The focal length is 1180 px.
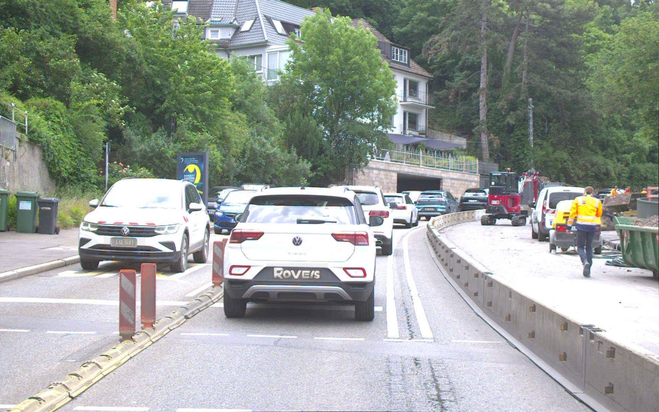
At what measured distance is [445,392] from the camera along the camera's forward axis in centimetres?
910

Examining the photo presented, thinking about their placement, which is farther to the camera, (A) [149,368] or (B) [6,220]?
(B) [6,220]

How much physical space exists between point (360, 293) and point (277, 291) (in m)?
0.90

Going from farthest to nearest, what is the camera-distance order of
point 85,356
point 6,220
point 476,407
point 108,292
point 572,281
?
point 6,220
point 572,281
point 108,292
point 85,356
point 476,407

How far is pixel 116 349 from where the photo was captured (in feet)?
36.3

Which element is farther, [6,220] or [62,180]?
[62,180]

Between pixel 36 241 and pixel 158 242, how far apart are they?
7.33 metres

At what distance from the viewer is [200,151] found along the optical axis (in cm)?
4801

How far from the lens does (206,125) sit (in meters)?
51.5

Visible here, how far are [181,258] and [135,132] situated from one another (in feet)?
87.8

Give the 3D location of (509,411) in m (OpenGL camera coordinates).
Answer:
(1.30, -1.48, -8.36)

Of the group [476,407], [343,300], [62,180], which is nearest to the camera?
[476,407]

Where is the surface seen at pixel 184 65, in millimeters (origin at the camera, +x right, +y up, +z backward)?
(-6262, 5912, -51378)

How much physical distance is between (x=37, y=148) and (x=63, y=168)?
9.18 ft

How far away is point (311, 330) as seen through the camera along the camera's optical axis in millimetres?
13112

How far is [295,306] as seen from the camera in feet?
42.4

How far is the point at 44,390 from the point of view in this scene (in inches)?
349

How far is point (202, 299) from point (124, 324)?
115 inches

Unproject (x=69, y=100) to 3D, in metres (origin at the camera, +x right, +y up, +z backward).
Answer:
(-9.20, 3.59, -41.94)

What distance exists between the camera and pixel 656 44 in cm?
4143

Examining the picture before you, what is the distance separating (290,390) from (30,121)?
2982 centimetres

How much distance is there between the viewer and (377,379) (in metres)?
9.61

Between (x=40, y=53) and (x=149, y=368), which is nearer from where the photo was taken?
(x=149, y=368)
